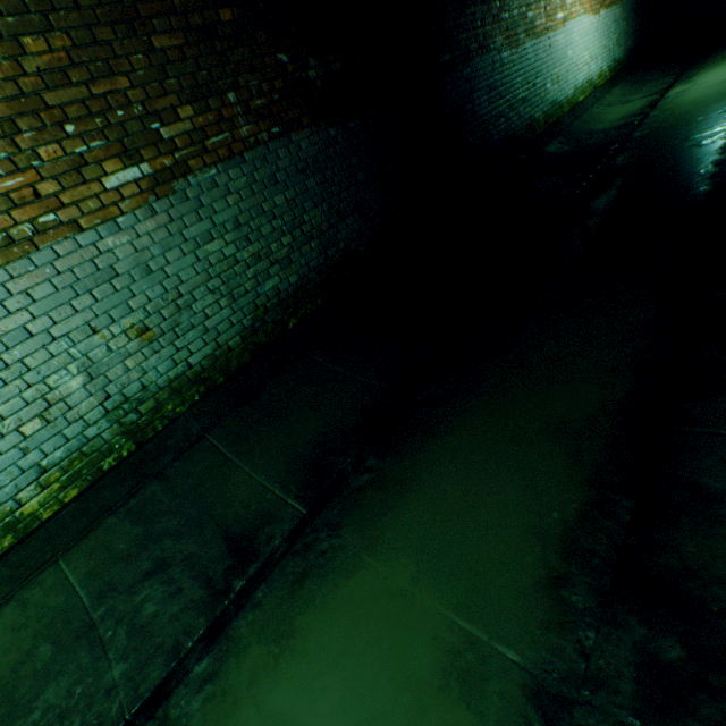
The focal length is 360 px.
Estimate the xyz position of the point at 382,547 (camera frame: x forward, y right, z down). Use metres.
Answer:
(2.09, 0.11, 1.06)

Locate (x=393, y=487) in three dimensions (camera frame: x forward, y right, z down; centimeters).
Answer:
(242, 20, 83)

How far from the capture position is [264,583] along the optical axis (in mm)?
2240

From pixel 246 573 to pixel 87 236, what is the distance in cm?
267

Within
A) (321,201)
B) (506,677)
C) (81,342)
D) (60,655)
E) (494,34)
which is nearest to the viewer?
(506,677)

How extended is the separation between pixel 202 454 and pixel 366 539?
5.54 ft

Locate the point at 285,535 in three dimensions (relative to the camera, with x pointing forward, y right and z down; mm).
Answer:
(2336, -500, 1113)

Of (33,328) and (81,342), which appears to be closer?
(33,328)

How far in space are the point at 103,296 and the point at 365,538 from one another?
104 inches

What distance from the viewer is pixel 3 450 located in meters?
2.50

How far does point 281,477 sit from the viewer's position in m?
2.79

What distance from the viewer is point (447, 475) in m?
2.30

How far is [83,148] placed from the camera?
8.73ft

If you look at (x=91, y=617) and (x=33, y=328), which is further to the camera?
(x=33, y=328)

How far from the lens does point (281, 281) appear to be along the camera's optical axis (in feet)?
12.6

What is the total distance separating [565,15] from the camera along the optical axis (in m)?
8.10

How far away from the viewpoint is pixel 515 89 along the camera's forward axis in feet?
22.5

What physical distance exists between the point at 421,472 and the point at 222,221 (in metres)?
2.84

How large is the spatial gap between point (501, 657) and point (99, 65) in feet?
14.2

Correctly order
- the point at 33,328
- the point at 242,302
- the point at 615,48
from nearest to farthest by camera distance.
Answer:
the point at 33,328 < the point at 242,302 < the point at 615,48

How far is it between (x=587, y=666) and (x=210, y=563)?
6.96 feet

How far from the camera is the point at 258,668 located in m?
1.83

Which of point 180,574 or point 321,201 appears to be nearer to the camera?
point 180,574
